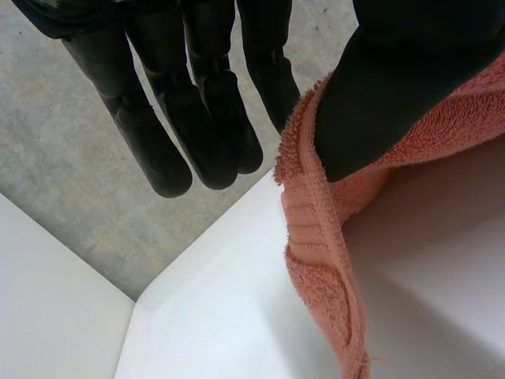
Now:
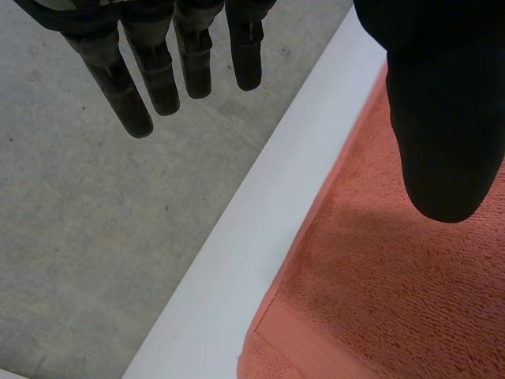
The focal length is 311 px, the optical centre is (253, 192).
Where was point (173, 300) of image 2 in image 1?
[210, 231]
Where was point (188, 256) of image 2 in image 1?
[232, 197]
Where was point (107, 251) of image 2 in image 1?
hidden
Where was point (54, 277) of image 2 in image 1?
[115, 181]
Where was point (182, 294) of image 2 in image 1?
[219, 227]
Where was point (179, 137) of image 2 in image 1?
[252, 85]
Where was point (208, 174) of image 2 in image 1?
[269, 127]
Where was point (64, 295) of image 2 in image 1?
[120, 199]
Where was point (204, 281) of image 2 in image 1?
[244, 219]
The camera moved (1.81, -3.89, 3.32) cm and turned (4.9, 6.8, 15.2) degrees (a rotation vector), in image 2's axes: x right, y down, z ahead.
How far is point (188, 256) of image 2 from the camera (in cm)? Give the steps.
In image 1: (232, 197)
Lens distortion: small
Corrected for the turn = (232, 197) rotated by (-4.9, -6.8, -15.2) degrees = (200, 234)
Shift in y = 234 - 256 = -22 px
Pixels from centre = 234 - 192 = 42 px
Depth = (focal length * move down - pixels from centre * move ahead) / shift = (311 * (-3.89) - 42 * 3.32) / (-22) = (-1209.79 - 139.44) / (-22) = -1349.23 / (-22) = 61.3 cm
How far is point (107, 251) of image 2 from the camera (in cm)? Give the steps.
In image 1: hidden, so can't triangulate
Estimated depth: about 56.3 cm
